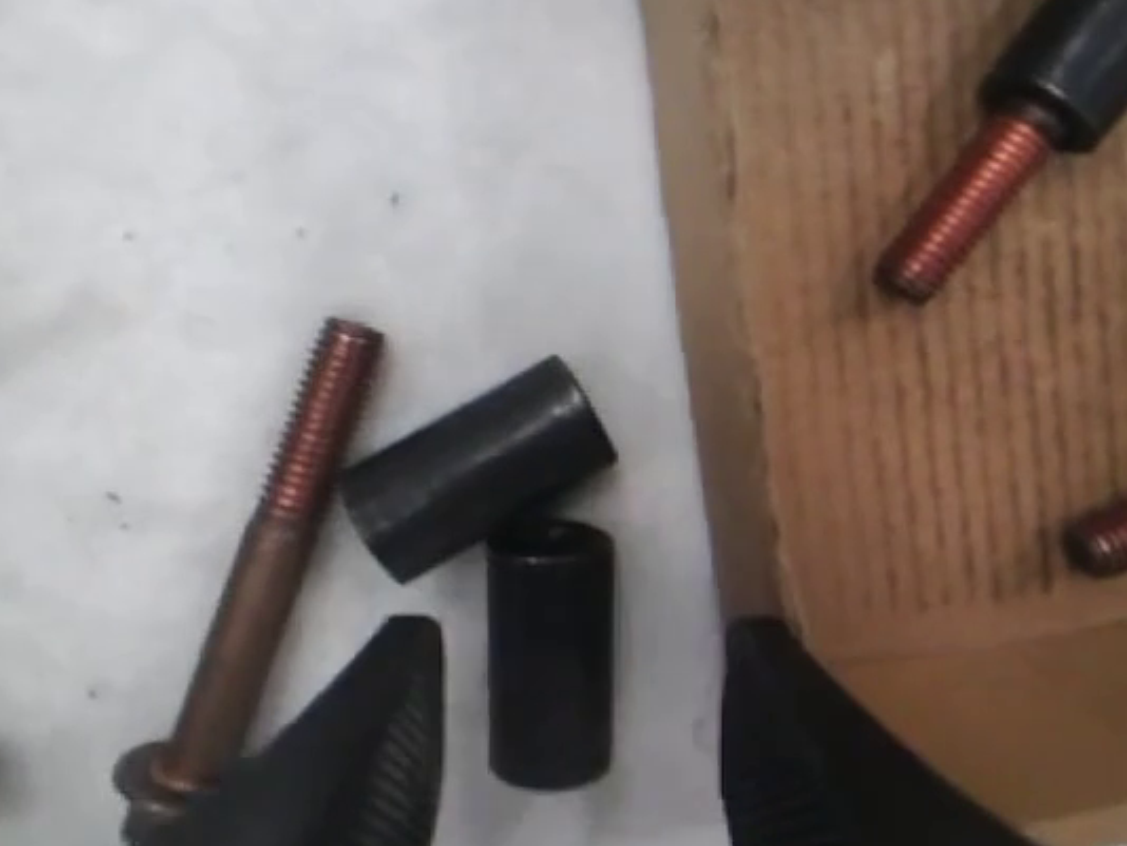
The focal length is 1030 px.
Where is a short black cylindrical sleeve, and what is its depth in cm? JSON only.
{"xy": [551, 655], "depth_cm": 14.2}
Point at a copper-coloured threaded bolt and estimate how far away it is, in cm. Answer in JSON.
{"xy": [264, 560], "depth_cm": 13.7}
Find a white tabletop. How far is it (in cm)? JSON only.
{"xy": [129, 159], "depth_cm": 13.7}
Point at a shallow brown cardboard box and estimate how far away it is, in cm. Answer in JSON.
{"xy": [686, 264], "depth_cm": 14.2}
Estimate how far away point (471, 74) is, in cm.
14.2
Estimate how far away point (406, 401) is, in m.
0.15
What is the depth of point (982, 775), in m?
0.13
